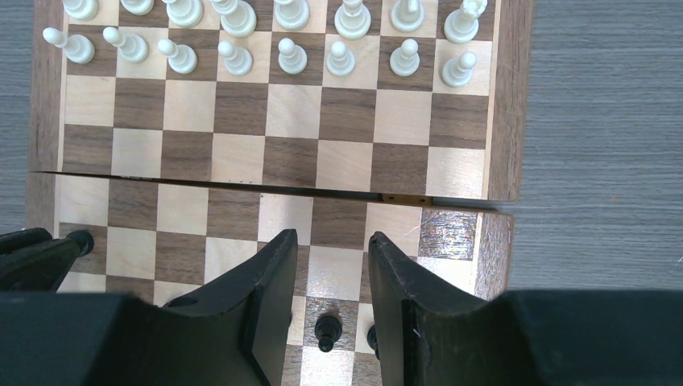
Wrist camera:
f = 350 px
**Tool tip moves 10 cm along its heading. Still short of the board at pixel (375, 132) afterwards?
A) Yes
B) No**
B) No

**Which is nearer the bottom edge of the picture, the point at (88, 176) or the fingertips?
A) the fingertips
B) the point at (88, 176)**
A) the fingertips

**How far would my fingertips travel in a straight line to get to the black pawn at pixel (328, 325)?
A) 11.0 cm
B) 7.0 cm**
B) 7.0 cm

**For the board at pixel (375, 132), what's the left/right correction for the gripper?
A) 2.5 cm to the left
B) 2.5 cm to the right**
B) 2.5 cm to the right

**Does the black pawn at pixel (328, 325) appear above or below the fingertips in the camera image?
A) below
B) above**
A) below

